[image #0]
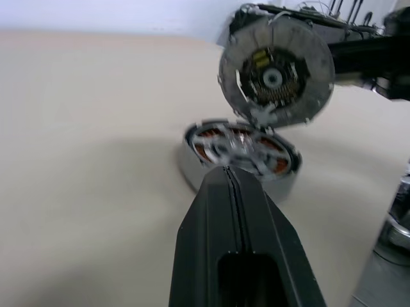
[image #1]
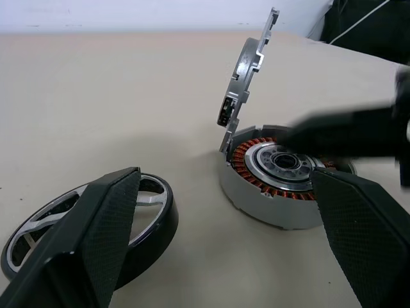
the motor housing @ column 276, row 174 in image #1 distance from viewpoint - 16.4 centimeters
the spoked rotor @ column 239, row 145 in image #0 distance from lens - 18.6 centimeters
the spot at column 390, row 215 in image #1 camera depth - 6.2 centimeters
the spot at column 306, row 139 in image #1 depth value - 15.7 centimeters
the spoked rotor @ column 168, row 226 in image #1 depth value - 11.6 centimeters
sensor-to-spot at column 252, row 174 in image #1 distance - 16.5 centimeters
